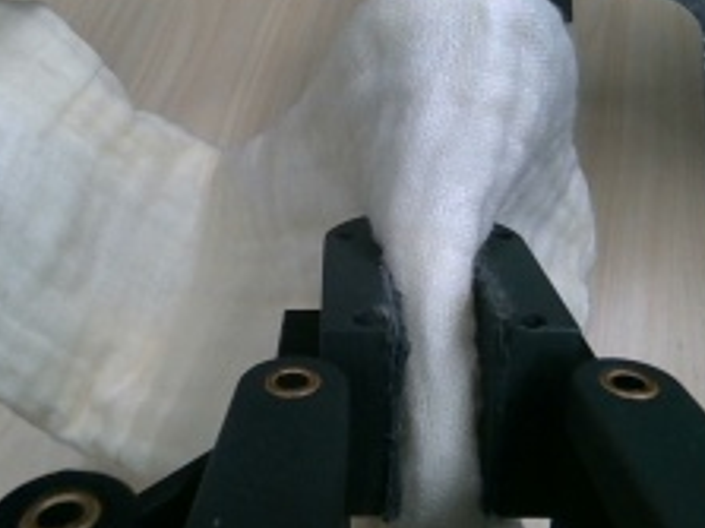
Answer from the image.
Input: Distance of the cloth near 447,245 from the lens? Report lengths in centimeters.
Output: Looks like 9 cm.
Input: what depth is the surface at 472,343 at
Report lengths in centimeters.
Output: It's 9 cm away.
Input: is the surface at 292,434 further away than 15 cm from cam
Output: No.
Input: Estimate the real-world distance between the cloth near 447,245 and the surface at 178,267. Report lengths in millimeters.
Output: The distance is about 85 mm.
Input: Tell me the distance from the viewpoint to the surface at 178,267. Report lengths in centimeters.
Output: I'd say 16 cm.
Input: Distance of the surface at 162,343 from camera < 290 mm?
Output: Yes.
